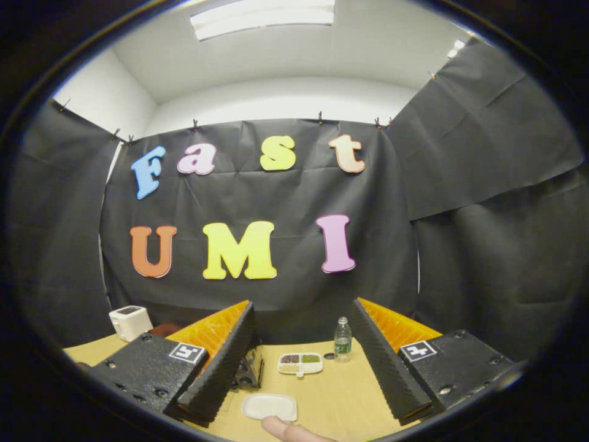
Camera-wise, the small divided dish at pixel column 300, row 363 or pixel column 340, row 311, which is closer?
The small divided dish at pixel column 300, row 363.
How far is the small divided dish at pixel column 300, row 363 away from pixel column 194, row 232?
Approximately 83.4 cm.
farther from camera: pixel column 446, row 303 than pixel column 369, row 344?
Yes.
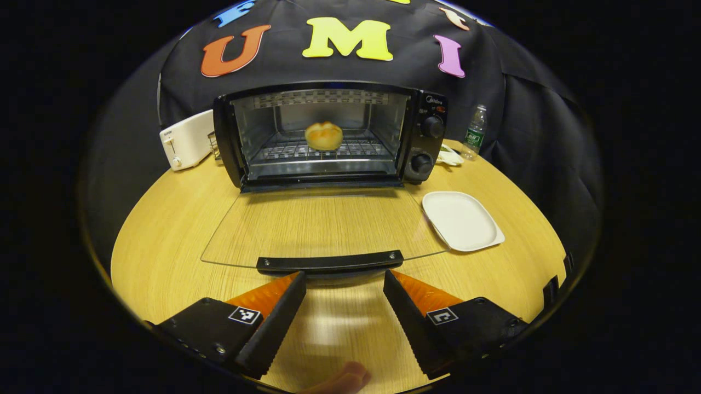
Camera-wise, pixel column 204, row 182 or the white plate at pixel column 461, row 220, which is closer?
The white plate at pixel column 461, row 220.
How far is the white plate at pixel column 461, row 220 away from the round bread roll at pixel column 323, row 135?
Approximately 27.7 cm.
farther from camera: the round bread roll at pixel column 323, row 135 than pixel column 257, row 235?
Yes.
